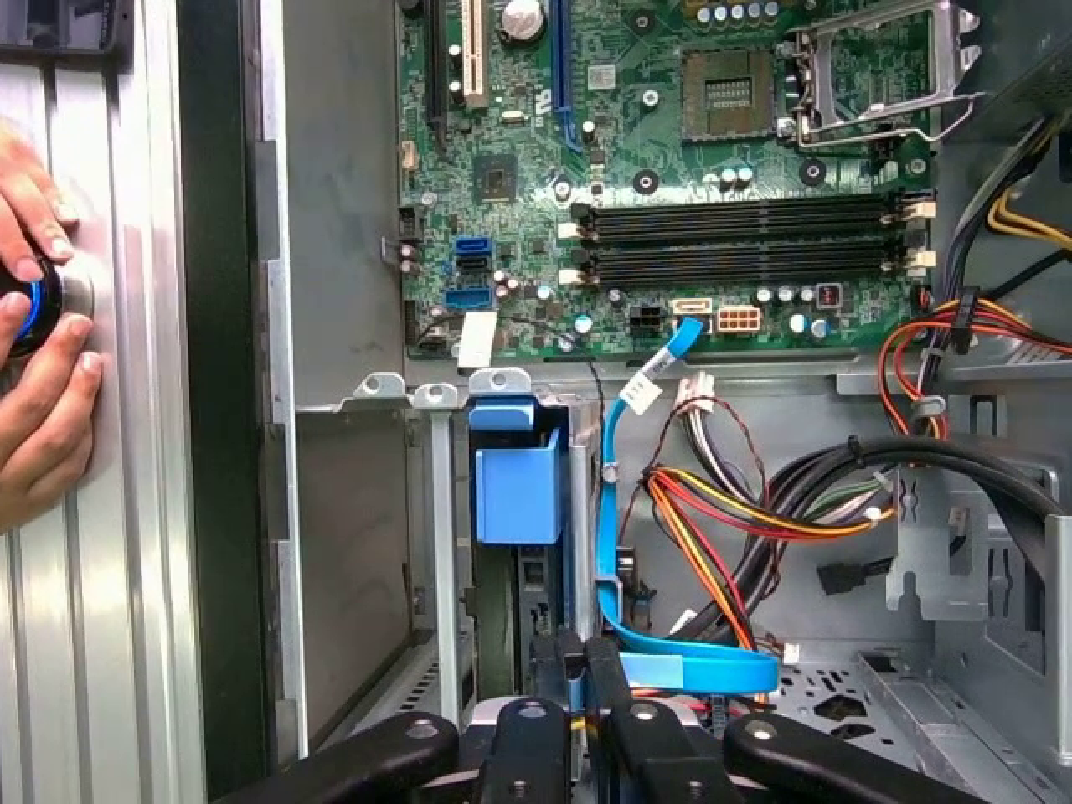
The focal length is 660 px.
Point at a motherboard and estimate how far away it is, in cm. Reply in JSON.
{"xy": [615, 171], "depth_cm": 31.4}
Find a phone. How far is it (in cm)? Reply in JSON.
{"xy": [42, 32], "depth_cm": 36.3}
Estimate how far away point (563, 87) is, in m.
0.307
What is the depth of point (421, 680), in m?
0.269
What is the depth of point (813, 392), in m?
0.313
